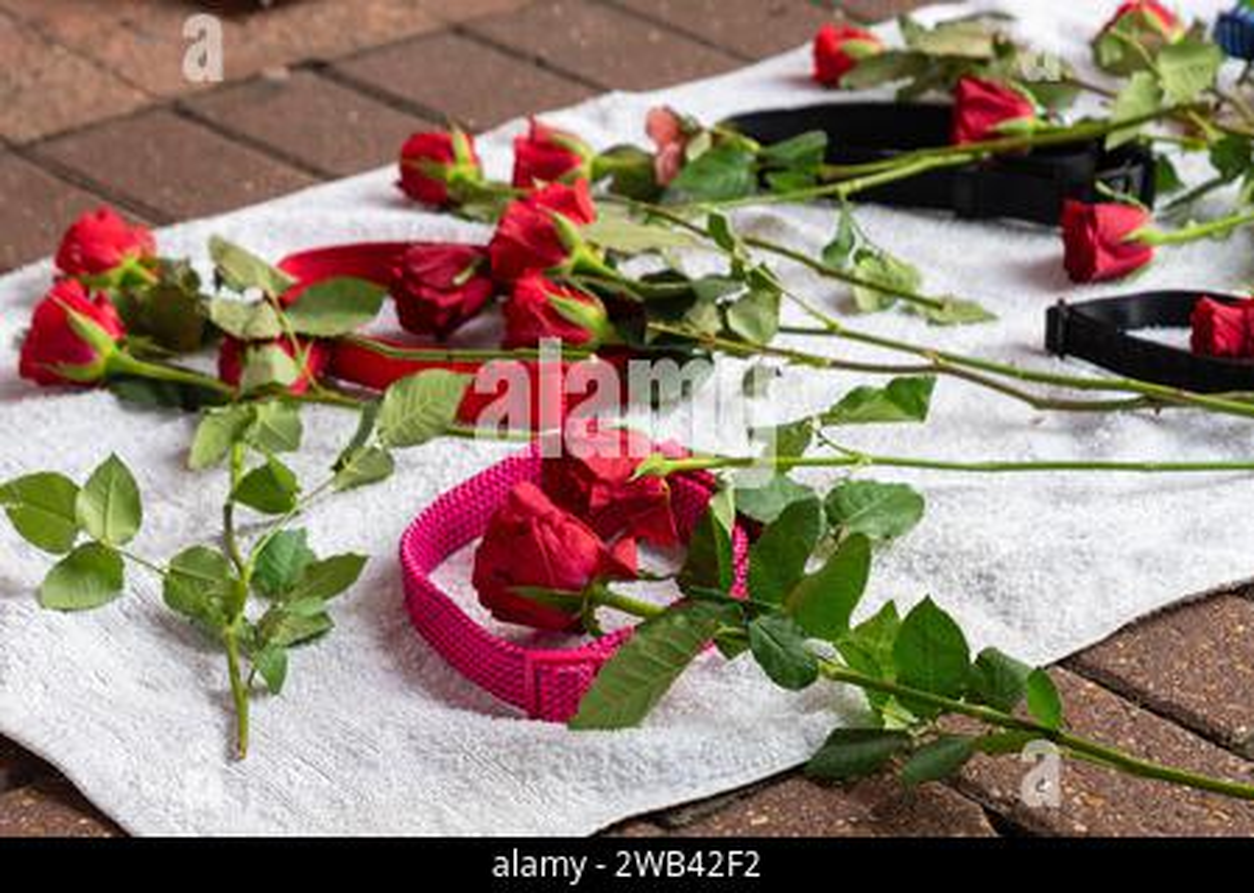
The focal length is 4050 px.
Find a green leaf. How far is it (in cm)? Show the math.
Position in the image: (649, 665)
Opposite edges: (571, 726), (719, 604)
Size in the image = √((719 - 571)² + (726 - 604)²) = 192 px
Real size ≈ 6.6 cm
Distance from the camera = focal length · real size / size in the image = 4050 · 6.6 / 192 = 139.2 cm
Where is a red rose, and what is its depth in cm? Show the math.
Position in the image: (540, 559)
Opposite edges: (476, 565), (632, 553)
Size in the image = √((632 - 476)² + (565 - 553)²) = 156 px
Real size ≈ 5.5 cm
Distance from the camera = focal length · real size / size in the image = 4050 · 5.5 / 156 = 142.8 cm
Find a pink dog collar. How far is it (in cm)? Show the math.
Position in the image: (473, 640)
Opposite edges: (406, 581), (741, 581)
Size in the image = 741 - 406 = 335 px
Real size ≈ 12.1 cm
Distance from the camera = focal length · real size / size in the image = 4050 · 12.1 / 335 = 146.3 cm
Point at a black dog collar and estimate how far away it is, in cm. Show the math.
Position in the image: (967, 182)
Opposite edges: (727, 121), (1152, 199)
Size in the image = √((1152 - 727)² + (199 - 121)²) = 432 px
Real size ≈ 19.6 cm
Distance from the camera = focal length · real size / size in the image = 4050 · 19.6 / 432 = 183.8 cm
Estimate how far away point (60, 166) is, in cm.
196.7
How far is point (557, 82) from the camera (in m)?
2.082
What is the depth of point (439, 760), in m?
1.426
